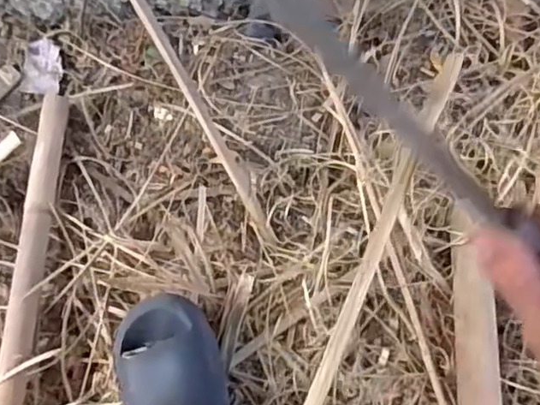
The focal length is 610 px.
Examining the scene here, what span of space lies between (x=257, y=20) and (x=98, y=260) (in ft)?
1.31

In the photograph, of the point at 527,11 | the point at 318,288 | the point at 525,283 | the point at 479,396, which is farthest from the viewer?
the point at 527,11

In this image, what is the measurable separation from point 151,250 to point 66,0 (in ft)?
1.26

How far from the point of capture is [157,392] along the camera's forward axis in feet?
2.22

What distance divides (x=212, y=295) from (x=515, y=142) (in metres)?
0.45

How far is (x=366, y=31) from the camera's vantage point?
33.67 inches

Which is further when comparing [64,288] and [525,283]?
[64,288]

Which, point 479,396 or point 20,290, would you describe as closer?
point 479,396

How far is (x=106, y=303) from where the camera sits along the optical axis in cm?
77.6

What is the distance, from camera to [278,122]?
33.10 inches

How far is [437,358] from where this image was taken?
0.73m

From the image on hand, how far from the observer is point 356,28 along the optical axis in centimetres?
83.9

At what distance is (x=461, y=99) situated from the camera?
84.4 cm

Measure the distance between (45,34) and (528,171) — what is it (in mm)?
693

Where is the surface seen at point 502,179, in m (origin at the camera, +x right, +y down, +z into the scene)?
(0.300, -0.030, 0.776)

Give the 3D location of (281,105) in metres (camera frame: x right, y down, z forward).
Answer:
(0.016, -0.136, 0.844)

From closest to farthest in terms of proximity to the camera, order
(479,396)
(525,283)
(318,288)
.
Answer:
(525,283) < (479,396) < (318,288)

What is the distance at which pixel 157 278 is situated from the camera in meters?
0.78

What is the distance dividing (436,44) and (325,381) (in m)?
0.67

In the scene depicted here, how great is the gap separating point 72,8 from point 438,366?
690mm

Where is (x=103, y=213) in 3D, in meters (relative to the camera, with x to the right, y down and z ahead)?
(-0.219, 0.014, 0.804)

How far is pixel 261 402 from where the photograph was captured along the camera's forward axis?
0.74 meters

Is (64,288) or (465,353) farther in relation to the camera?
(64,288)
